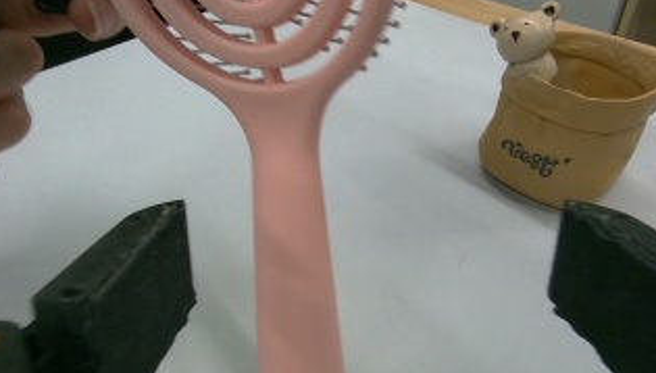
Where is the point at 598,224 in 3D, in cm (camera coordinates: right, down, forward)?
(5.1, 0.7, 8.4)

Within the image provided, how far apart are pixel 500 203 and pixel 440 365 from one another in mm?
113

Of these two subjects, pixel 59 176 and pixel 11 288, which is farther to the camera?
pixel 59 176

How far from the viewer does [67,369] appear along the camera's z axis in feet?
0.206

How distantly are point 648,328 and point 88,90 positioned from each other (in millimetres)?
469

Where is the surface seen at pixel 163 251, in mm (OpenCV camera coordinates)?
(-29, 12, 81)

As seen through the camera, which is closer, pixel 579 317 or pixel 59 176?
pixel 579 317

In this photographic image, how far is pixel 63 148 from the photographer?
36.3 cm

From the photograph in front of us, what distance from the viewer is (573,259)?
9.0cm

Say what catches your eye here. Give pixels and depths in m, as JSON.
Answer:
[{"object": "tan pot", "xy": [571, 117], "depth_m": 0.221}]

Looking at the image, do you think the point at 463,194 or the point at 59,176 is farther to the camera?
the point at 59,176

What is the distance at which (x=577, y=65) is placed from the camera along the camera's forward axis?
0.876 feet

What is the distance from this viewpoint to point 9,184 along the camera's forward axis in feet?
1.097

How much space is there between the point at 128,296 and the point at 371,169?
247mm

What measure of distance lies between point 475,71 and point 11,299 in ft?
1.217

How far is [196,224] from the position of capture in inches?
11.27

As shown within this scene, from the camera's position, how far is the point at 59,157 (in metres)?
0.356

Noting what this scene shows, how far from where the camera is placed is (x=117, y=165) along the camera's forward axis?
0.339 meters
